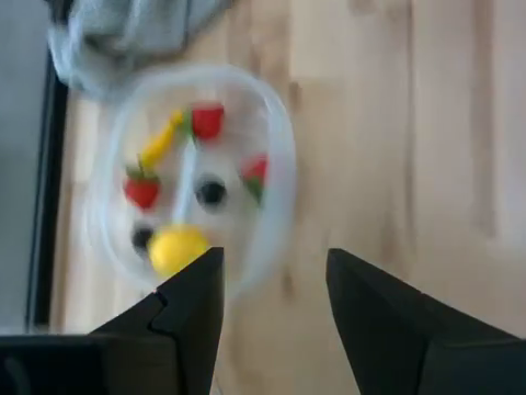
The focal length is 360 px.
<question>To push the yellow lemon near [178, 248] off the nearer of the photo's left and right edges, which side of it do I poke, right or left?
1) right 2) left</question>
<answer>1</answer>
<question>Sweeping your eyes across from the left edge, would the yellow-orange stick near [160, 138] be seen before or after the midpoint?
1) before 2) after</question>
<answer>1</answer>
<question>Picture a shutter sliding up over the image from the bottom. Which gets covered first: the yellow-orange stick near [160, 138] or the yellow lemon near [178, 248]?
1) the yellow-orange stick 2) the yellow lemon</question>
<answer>2</answer>
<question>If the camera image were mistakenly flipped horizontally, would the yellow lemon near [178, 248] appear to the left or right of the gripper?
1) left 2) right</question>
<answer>2</answer>
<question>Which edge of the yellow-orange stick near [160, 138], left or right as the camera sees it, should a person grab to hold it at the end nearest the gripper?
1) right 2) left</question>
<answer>1</answer>
